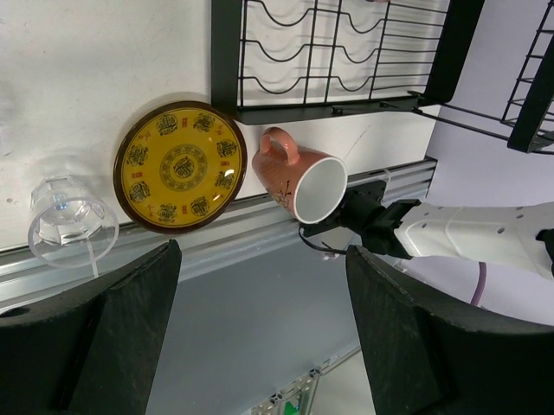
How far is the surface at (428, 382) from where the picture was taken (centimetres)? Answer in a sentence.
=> Seen from the camera, the surface at (428, 382) lies at a depth of 6.9 centimetres.
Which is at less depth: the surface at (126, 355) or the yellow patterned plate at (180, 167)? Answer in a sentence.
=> Between the surface at (126, 355) and the yellow patterned plate at (180, 167), the lens is nearest to the surface at (126, 355).
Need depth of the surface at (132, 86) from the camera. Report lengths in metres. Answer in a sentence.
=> Relative to the camera, the surface at (132, 86) sits at a depth of 0.311 metres.
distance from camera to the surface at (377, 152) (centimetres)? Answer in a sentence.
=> The distance between the lens and the surface at (377, 152) is 60.1 centimetres.
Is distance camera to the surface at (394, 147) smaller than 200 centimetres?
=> yep
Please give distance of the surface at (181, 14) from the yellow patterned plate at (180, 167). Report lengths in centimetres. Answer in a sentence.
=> The estimated distance from the yellow patterned plate at (180, 167) to the surface at (181, 14) is 14.9 centimetres.
